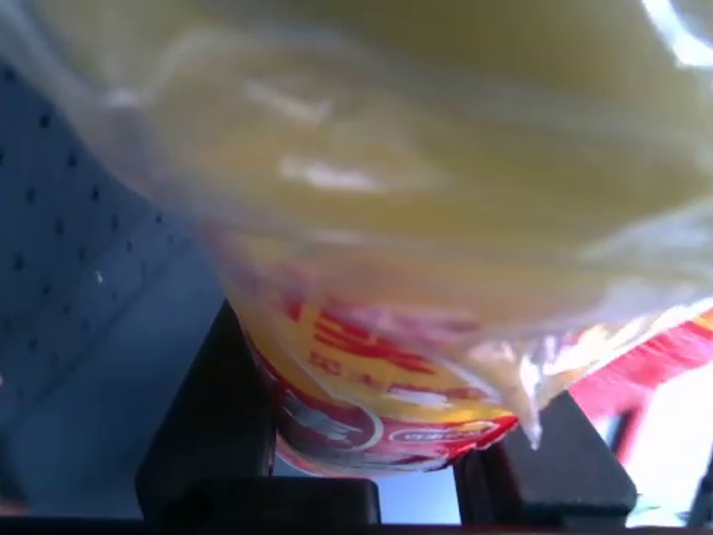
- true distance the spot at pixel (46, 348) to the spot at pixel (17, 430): 5 cm
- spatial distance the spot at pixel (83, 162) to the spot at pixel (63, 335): 11 cm
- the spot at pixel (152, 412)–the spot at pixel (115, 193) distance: 13 cm
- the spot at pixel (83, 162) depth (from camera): 22 cm
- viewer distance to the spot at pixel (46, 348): 26 cm
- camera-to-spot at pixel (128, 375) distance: 28 cm
